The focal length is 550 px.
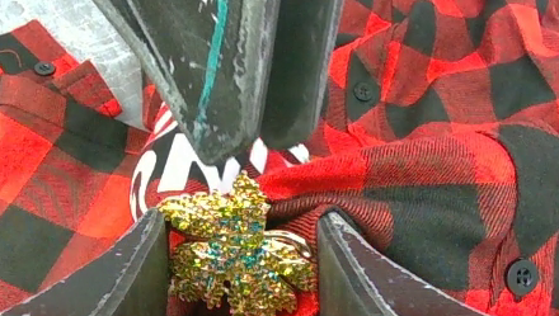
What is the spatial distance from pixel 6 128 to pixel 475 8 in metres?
0.329

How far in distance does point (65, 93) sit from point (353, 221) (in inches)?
8.30

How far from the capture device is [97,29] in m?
0.365

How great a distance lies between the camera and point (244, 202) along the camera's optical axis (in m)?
0.133

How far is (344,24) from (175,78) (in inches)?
11.22

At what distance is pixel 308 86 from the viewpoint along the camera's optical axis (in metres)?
0.134

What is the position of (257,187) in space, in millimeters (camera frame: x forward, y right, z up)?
(136, -6, -7)

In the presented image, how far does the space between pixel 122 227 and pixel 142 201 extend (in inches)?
4.81

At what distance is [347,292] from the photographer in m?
0.089

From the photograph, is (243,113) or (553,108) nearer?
(243,113)

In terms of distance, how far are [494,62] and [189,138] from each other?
0.304 meters

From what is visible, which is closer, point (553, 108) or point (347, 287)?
point (347, 287)

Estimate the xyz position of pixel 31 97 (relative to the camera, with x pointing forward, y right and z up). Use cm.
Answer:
(28.6, -13.3, 3.3)

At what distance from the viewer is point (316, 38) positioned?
5.13 inches

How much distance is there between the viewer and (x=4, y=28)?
1.147ft

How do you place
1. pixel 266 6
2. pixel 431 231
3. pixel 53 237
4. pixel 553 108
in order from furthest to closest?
pixel 553 108 → pixel 53 237 → pixel 431 231 → pixel 266 6

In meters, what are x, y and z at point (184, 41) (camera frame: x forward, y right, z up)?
(0.112, -0.020, 0.024)

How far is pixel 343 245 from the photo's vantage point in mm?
113

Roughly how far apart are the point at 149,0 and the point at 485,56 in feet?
1.020

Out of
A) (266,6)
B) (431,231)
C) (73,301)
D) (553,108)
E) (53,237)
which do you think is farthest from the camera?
(553,108)

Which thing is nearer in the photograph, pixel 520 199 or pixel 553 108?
pixel 520 199

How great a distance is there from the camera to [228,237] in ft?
0.434

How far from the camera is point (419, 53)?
383mm
